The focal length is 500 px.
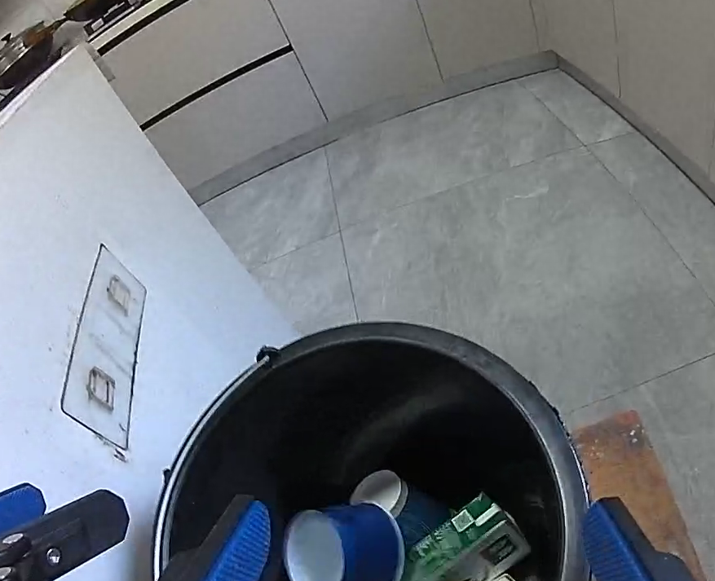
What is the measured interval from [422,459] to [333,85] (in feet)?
5.28

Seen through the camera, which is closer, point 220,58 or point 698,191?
point 698,191

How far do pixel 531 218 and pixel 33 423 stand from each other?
3.989 ft

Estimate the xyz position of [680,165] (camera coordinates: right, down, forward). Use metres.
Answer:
(0.866, -0.383, 1.145)

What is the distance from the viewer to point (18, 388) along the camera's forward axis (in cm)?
28.4

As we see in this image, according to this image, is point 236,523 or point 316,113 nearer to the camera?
point 236,523

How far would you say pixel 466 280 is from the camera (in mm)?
1202

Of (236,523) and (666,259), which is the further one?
(666,259)

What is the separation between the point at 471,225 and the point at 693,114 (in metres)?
0.67

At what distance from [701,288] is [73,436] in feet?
3.83

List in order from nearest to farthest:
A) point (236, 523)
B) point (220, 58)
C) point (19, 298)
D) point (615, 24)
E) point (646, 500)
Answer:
1. point (236, 523)
2. point (19, 298)
3. point (646, 500)
4. point (615, 24)
5. point (220, 58)

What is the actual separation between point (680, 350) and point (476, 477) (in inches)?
30.57

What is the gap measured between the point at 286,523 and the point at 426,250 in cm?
103.9

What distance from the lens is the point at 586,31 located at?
51.39 inches

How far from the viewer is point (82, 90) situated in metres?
0.48

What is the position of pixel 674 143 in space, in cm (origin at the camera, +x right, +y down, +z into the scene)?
(82.9, -43.4, 111.5)

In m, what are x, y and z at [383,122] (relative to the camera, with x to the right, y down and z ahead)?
(0.085, -0.647, 1.845)

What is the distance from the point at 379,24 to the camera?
1.55 m

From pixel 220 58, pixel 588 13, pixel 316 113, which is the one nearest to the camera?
pixel 588 13

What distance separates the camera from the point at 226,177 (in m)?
1.91

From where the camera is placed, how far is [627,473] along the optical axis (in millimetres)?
394

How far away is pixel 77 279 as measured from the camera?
0.40 metres

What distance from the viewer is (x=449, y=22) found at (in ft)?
5.15
